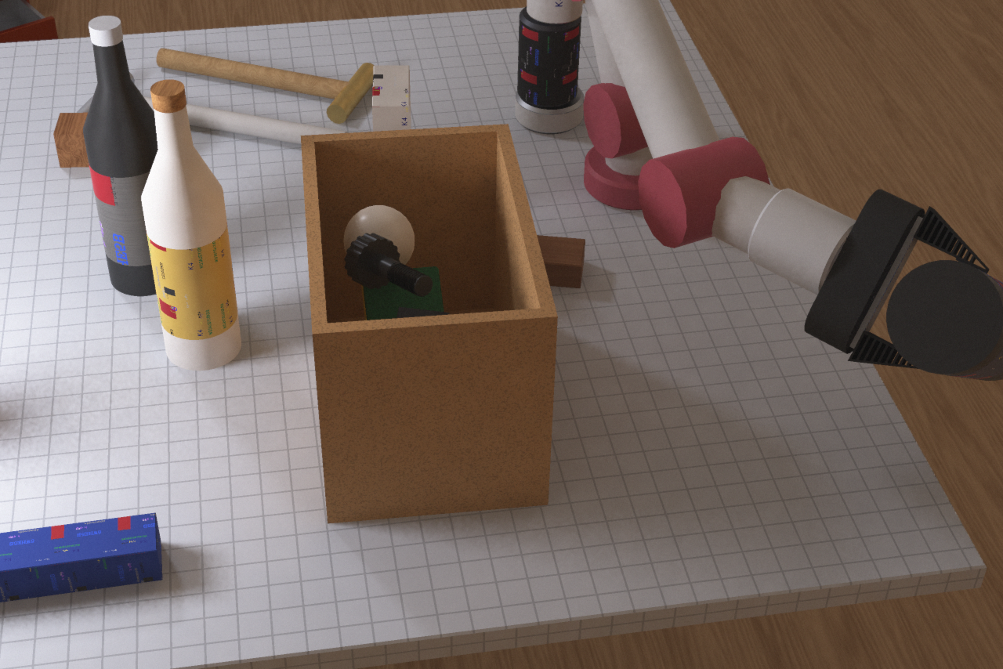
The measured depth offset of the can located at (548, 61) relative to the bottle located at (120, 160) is 0.31m.
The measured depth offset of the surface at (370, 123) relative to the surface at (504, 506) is 0.51m.
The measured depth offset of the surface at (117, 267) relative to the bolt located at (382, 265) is 0.24m.
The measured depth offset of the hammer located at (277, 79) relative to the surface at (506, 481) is 0.57m.
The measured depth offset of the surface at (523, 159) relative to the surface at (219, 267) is 0.37m.
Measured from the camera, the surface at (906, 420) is 2.43m away.
